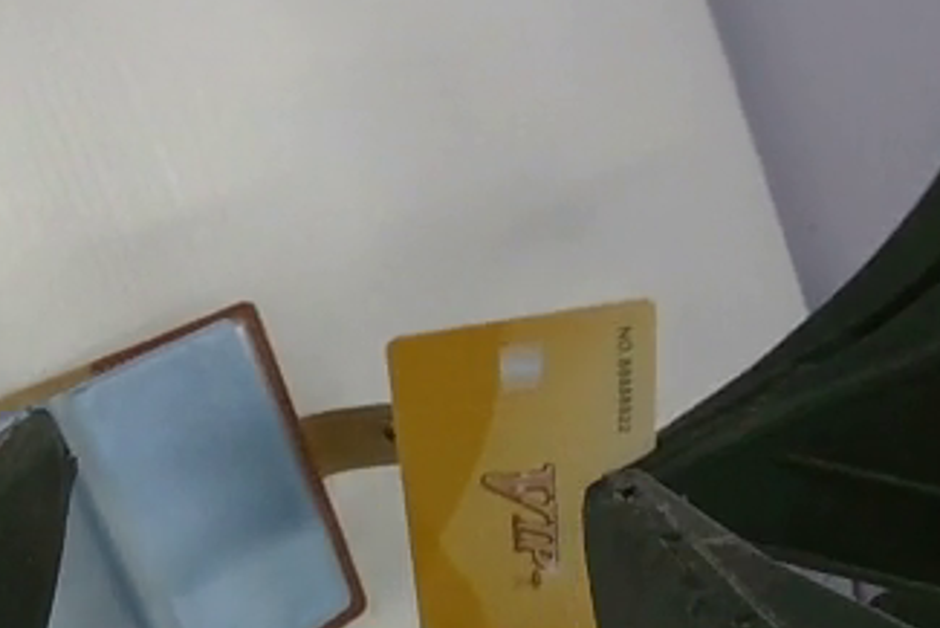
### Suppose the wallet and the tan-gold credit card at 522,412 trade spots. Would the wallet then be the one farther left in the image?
no

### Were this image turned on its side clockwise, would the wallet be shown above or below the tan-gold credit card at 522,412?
above

